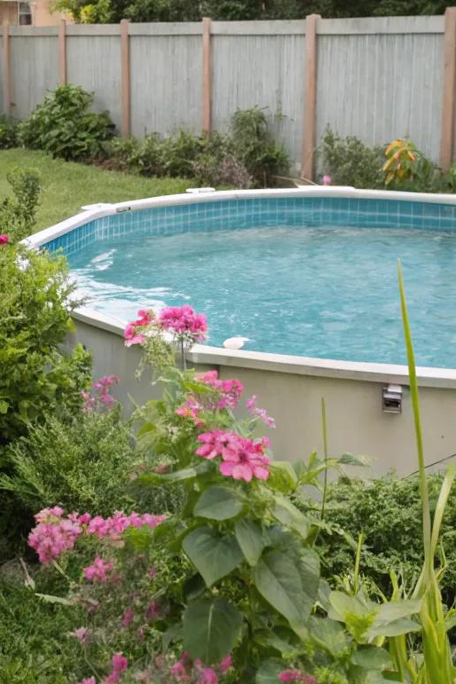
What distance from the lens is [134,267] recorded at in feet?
25.0

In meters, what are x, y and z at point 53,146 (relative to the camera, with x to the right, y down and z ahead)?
(-2.49, -2.78, 13.40)

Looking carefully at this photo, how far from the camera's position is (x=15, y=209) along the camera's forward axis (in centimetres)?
502

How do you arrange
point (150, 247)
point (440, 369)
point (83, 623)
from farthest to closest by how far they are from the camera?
point (150, 247) > point (440, 369) > point (83, 623)

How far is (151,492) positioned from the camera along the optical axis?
305 centimetres

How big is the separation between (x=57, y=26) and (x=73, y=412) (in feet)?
39.1

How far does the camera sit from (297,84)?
10904 mm

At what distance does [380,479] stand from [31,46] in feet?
41.2

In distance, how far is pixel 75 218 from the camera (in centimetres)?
755

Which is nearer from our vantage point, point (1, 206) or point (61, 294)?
point (61, 294)

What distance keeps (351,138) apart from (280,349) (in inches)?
208

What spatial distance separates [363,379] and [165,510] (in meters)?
1.14

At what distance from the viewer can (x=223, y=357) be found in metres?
3.99

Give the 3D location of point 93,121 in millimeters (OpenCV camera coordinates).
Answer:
(-1885, -3100, 13207)

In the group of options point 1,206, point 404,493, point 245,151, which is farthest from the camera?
point 245,151

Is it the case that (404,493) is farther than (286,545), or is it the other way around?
(404,493)

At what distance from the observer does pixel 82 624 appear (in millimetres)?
2918

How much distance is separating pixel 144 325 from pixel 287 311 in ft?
13.3

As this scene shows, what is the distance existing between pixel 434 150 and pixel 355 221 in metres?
1.39

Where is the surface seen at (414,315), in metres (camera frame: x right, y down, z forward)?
(1.22, -0.19, 6.48)

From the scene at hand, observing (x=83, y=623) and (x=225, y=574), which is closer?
(x=225, y=574)

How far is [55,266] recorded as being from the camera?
3.92 m

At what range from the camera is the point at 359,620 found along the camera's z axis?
149 cm
